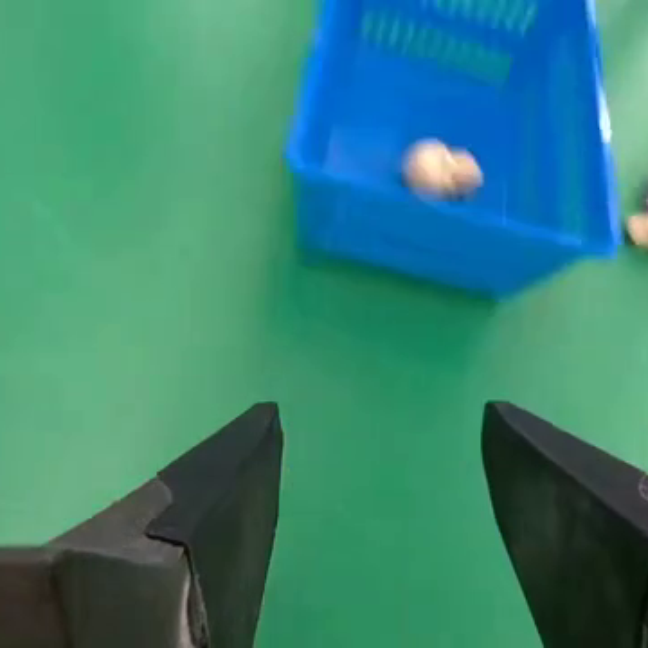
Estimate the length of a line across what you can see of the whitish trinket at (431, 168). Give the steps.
Real span ≈ 3.5 cm
Edge pixels: (403, 159), (480, 186)
Span in pixels = √((480 − 403)² + (186 − 159)²) = 82 px
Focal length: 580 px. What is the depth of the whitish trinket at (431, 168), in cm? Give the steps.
Depth = focal length × real span / span in pixels = 580 × 3.5 / 82 = 24.8 cm
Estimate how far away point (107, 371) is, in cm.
18.7
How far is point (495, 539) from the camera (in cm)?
19.1
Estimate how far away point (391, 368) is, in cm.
21.4
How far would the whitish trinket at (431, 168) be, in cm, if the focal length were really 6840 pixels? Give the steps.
Depth = focal length × real span / span in pixels = 6840 × 3.5 / 82 = 292.0 cm
